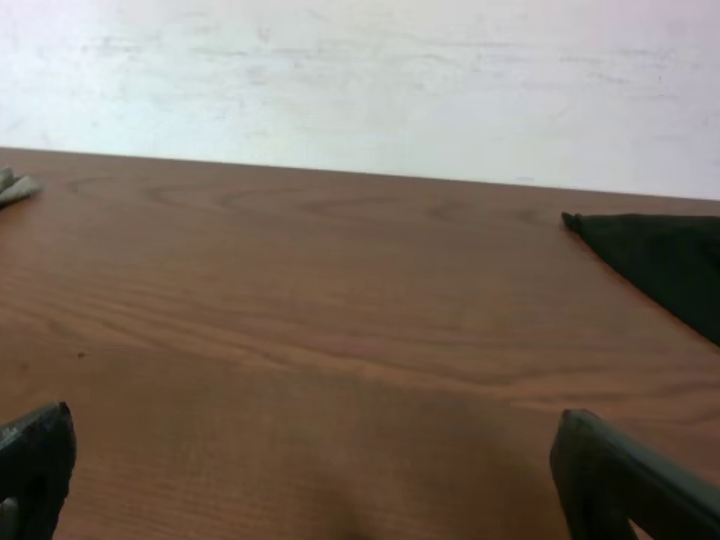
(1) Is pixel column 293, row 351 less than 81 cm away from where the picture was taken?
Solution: yes
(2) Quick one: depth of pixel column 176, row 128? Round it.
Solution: The camera is 62 cm from pixel column 176, row 128.
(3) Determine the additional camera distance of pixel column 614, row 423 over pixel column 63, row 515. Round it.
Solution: Around 7 cm deeper.
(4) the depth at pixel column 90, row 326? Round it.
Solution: Estimated at 36 cm.
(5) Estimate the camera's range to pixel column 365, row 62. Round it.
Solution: About 55 cm.
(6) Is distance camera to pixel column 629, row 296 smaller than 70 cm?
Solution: yes
